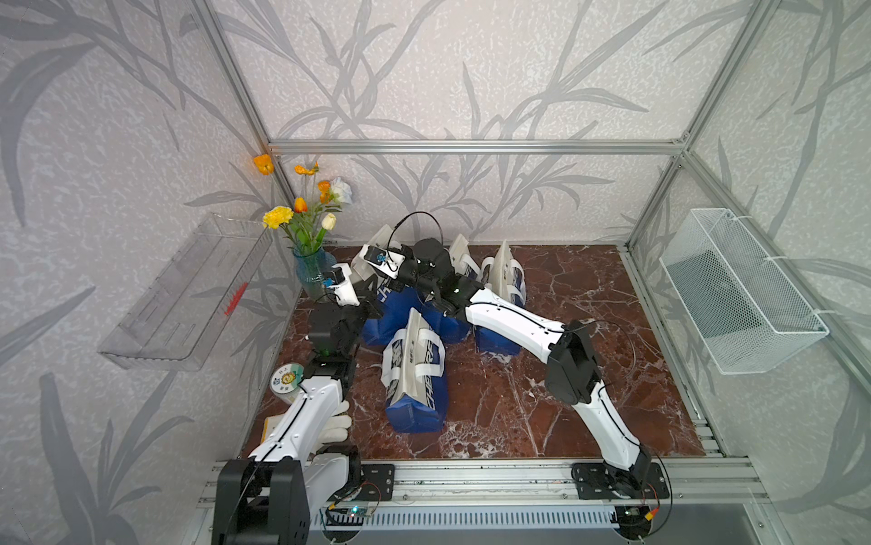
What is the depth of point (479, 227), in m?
1.23
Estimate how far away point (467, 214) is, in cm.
118.3
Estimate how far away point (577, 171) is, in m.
1.06
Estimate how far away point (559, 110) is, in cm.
90.9
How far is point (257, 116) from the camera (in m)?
0.89
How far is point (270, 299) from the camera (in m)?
1.01
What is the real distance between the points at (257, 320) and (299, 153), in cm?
49.8
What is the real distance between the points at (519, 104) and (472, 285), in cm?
54.9
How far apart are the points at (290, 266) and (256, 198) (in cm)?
25.8
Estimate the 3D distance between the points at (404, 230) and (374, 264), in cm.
57.6
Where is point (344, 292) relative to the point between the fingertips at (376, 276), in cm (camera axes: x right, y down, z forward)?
-4.1, 3.2, -10.4
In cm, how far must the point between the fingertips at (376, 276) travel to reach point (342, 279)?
11.8
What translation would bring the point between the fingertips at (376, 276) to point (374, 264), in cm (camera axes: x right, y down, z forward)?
2.7, -2.5, -12.6
